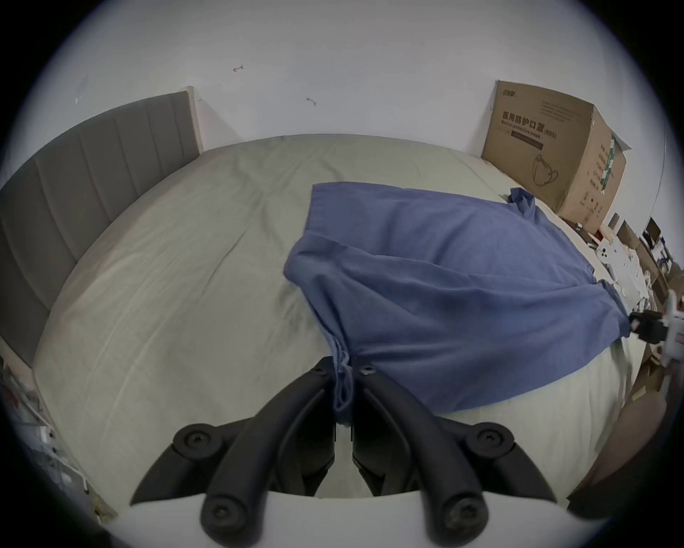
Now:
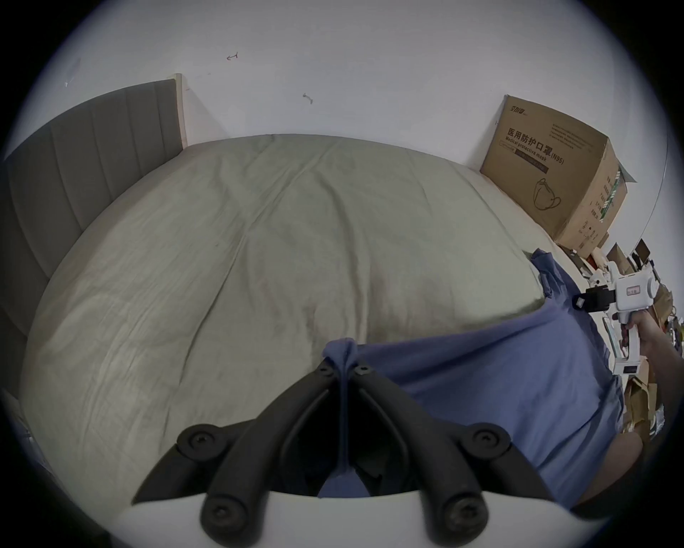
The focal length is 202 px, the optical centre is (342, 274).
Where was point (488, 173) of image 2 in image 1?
[488, 158]
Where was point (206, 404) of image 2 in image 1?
[222, 311]
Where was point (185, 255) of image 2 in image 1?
[213, 219]
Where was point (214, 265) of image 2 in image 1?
[238, 222]
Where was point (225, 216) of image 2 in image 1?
[246, 193]
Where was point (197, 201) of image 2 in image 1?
[221, 186]
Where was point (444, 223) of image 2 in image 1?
[435, 191]
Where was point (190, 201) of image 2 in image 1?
[214, 187]
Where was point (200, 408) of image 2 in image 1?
[216, 315]
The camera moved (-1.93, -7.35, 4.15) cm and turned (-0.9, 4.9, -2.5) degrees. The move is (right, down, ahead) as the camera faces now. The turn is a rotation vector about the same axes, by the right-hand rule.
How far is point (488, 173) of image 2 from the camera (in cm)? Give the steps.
Same point in image 1: (488, 158)
Lens distortion: too large to triangulate
Depth by eye ≈ 80.6 cm
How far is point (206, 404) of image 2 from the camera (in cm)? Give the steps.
Same point in image 1: (222, 311)
Lens distortion: too large to triangulate
Depth by eye ≈ 11.1 cm
